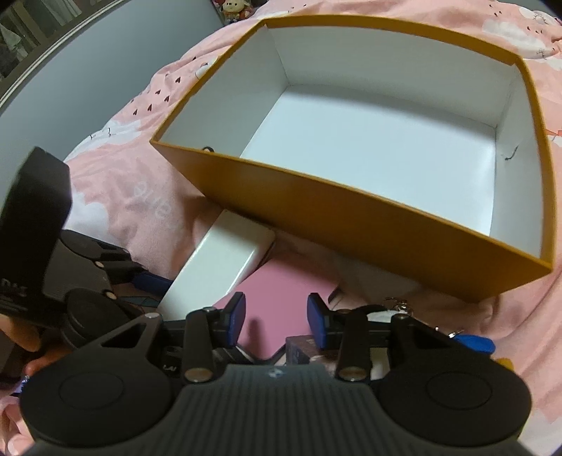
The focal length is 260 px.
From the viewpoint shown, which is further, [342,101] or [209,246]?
[342,101]

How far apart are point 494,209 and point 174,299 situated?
319 millimetres

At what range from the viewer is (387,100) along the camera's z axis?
10.83 inches

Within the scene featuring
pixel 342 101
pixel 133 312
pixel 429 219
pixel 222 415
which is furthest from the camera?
pixel 342 101

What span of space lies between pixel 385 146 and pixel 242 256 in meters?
0.189

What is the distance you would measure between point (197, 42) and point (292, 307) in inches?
76.78

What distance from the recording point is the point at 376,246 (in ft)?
0.562

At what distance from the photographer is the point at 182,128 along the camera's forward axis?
222 mm

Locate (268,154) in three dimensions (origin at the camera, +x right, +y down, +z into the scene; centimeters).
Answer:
(-0.9, -9.7, 30.0)

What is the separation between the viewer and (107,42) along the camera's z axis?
882mm

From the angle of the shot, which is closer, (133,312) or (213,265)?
(133,312)

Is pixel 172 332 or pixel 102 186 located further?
pixel 102 186

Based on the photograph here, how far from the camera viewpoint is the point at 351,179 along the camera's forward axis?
0.255 meters

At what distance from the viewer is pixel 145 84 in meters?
1.214

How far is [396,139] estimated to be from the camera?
0.256m

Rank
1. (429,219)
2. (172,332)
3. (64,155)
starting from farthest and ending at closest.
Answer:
(64,155) → (429,219) → (172,332)

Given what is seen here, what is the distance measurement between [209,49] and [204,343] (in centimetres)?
52.6

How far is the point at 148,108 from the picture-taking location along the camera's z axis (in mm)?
431

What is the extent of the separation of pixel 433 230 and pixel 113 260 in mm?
235

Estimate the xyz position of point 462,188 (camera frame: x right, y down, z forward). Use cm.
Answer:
(18.5, -4.8, 21.0)

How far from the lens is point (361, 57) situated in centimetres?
23.8

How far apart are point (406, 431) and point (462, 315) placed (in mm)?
191

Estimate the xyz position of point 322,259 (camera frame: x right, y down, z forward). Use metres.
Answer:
(0.043, 0.021, 0.236)
